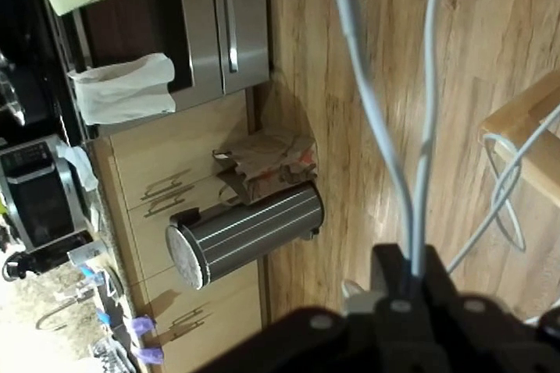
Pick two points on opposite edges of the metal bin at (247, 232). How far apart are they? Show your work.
True size ≈ 71.2 cm
Opposite edges: (171, 259), (318, 192)
Size in pixels = √((318 − 171)² + (259 − 192)²) = 162 px
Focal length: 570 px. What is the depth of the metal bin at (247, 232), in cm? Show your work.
Distance = focal length × true size ÷ size in pixels = 570 × 71.2 ÷ 162 = 250.5 cm
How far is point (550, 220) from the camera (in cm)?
171.2
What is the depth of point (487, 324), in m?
0.123
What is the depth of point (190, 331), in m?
3.051
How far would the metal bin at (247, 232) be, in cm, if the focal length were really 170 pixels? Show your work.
Distance = focal length × true size ÷ size in pixels = 170 × 71.2 ÷ 162 = 74.7 cm
